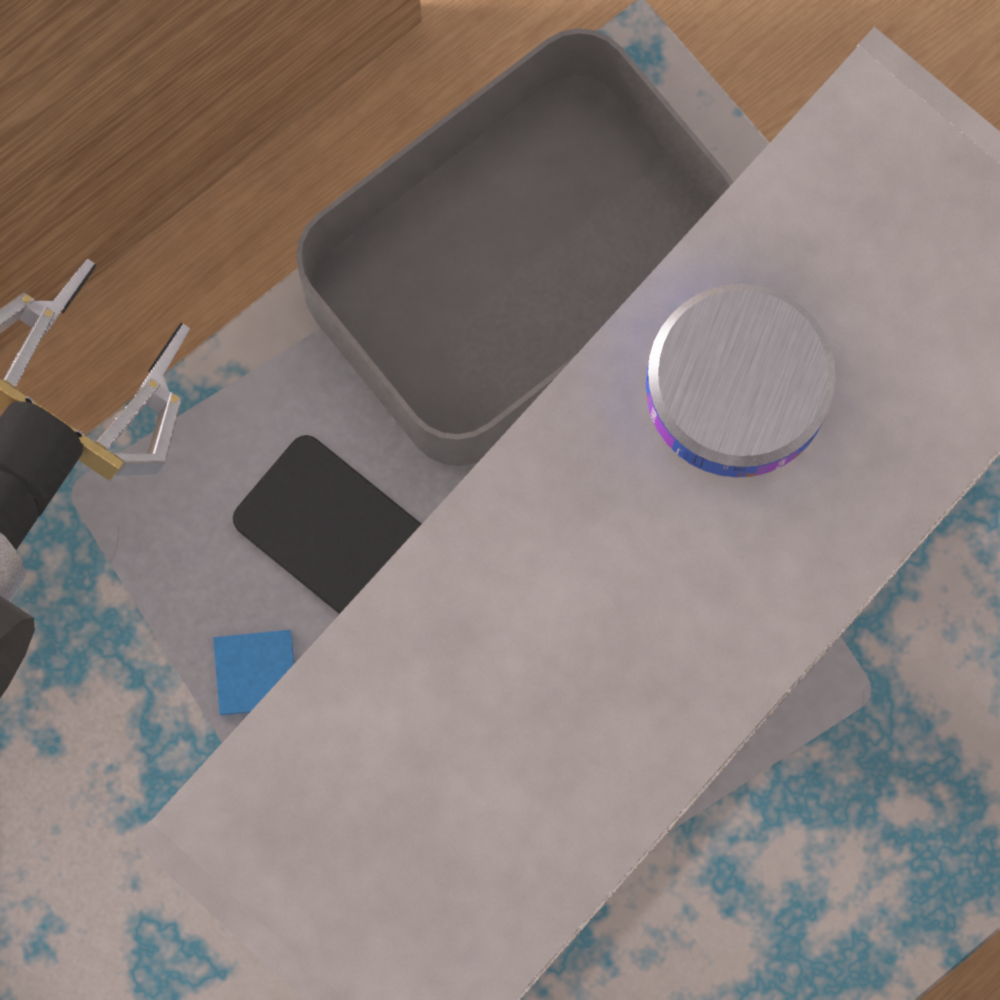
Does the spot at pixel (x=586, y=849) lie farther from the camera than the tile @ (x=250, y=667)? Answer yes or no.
no
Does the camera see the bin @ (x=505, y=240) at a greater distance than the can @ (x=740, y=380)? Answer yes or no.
yes
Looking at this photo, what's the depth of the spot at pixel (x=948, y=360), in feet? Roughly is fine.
5 feet
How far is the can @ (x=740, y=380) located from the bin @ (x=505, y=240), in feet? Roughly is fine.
2 feet
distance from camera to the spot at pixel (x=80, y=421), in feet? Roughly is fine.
8 feet
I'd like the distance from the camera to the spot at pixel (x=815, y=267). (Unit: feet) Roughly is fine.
5 feet
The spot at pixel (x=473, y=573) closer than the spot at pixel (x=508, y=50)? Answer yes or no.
yes
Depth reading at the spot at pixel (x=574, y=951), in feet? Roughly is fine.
6 feet
